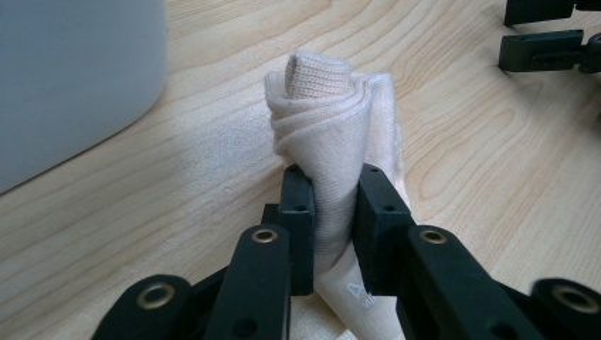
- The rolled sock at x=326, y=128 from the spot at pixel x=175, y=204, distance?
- 2.6 inches
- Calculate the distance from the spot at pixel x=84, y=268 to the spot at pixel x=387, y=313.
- 3.8 inches
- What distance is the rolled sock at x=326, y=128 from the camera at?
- 3.2 inches
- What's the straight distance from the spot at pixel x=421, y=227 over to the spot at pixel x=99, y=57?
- 3.6 inches
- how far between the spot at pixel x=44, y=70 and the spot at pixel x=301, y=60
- 2.4 inches
